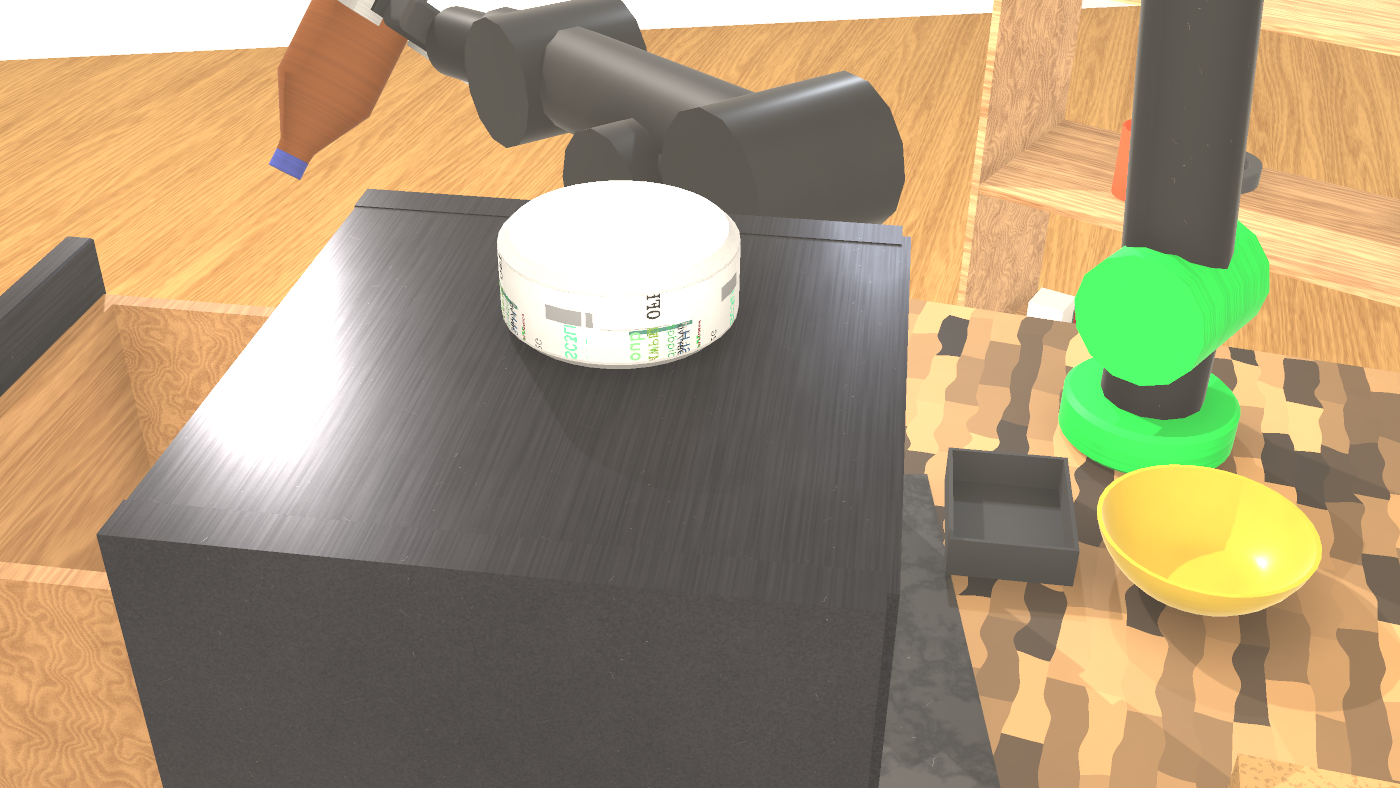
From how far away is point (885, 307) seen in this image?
1.759 ft

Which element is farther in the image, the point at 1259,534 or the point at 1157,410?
the point at 1157,410

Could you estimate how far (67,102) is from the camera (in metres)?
3.54

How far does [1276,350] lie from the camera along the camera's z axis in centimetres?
261.4

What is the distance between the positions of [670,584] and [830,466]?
75 mm

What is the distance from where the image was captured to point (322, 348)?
507 millimetres

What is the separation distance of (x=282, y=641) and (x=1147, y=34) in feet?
2.27

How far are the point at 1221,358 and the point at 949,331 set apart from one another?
213 mm

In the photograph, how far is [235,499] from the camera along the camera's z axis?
0.43 meters

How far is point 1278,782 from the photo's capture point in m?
0.70

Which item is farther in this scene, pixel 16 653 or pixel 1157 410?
pixel 1157 410

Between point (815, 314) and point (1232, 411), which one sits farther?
point (1232, 411)

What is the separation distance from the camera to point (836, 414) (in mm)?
475

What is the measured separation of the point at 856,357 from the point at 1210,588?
50.4 cm

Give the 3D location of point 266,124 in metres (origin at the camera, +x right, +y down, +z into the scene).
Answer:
(-1.019, -0.633, 3.441)

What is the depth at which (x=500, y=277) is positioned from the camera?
0.51 metres

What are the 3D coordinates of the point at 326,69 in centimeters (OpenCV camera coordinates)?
(-32.1, -27.8, 125.7)
